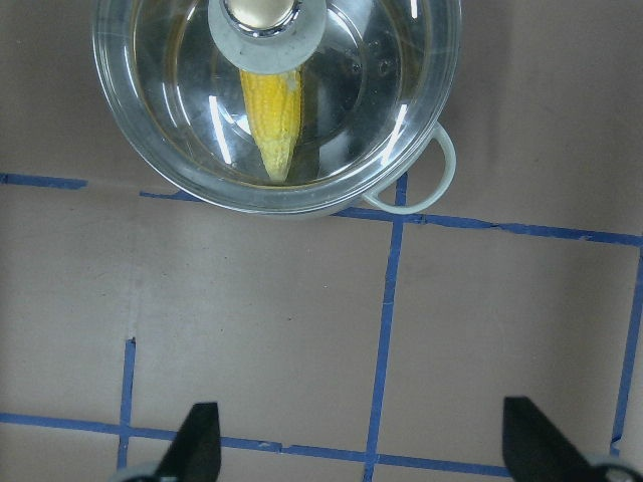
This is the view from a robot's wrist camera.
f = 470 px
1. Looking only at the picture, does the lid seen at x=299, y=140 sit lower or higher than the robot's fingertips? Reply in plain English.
In the picture, the lid seen at x=299, y=140 appears higher than the robot's fingertips.
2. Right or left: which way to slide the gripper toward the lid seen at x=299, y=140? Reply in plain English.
The lid seen at x=299, y=140 is positioned to the gripper's left.
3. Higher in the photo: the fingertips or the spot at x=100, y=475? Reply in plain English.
The fingertips are higher in the photo.
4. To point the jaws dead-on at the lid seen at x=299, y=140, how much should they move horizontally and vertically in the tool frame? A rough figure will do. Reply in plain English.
In the tool frame, pointing the fingers straight at the lid seen at x=299, y=140 calls for a shift of 3 centimetres to the left and 12 centimetres up.
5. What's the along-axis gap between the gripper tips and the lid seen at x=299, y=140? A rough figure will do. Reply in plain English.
The lid seen at x=299, y=140 lies ahead of the gripper tips, along the gripper axis, by 25 centimetres.
